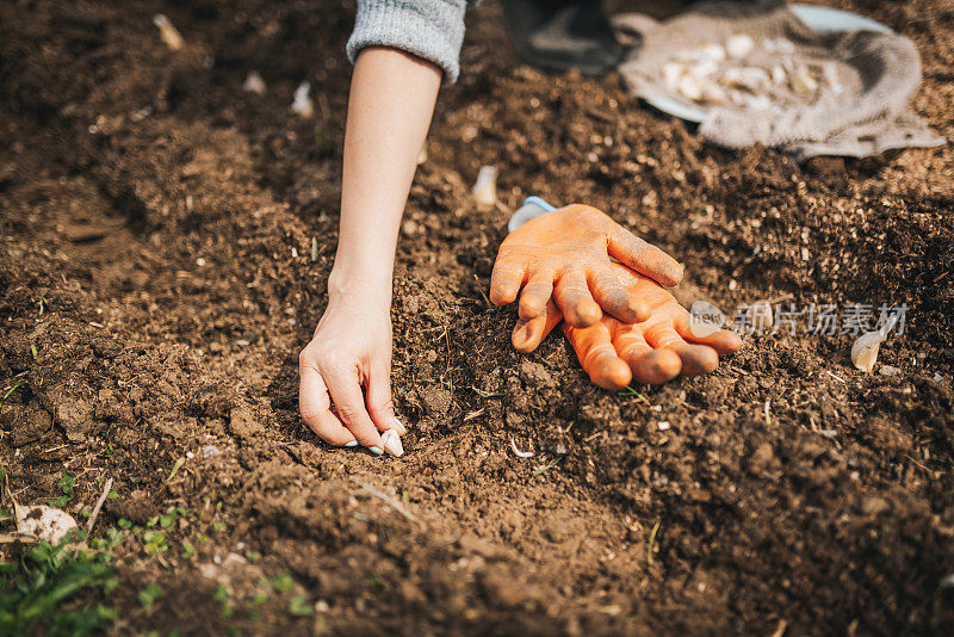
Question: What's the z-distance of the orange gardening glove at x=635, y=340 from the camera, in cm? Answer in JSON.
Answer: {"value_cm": 50.1}

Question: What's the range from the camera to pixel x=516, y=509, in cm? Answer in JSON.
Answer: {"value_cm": 51.0}

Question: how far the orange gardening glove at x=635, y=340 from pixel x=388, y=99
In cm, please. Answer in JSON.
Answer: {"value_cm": 29.0}

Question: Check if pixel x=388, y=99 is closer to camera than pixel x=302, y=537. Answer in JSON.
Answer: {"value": false}

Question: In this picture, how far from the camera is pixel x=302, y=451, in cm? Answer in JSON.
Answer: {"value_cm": 52.5}

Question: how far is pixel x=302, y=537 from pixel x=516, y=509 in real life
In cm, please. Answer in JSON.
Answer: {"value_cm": 15.8}

